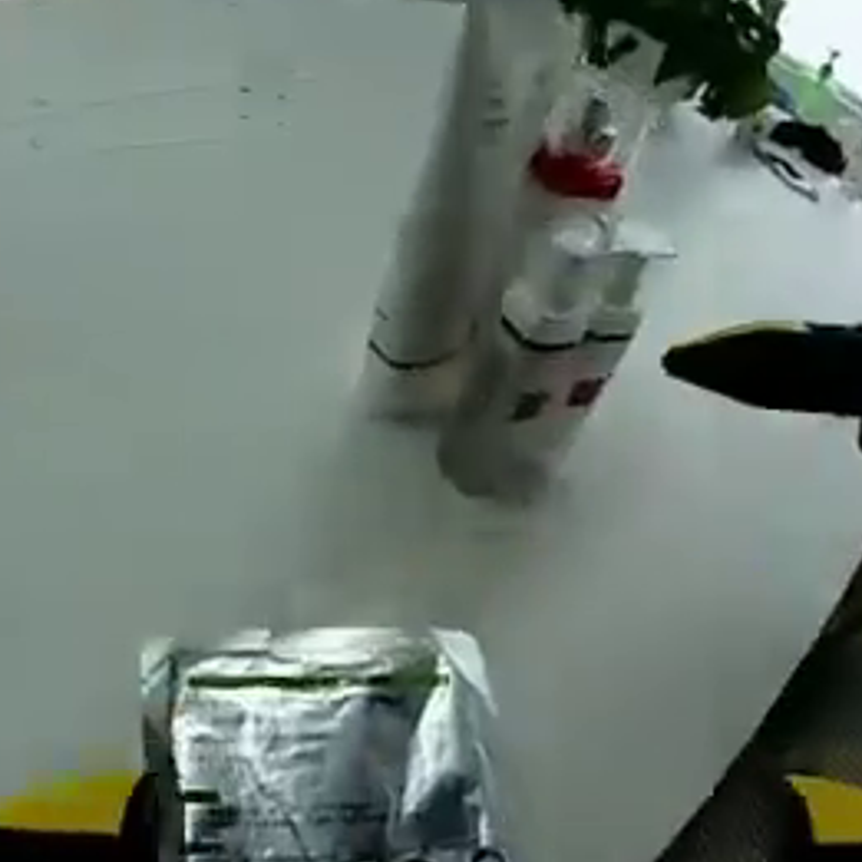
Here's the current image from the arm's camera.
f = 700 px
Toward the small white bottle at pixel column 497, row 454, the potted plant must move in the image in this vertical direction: down.
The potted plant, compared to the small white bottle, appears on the right side in the image.
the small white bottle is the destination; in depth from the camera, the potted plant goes closer
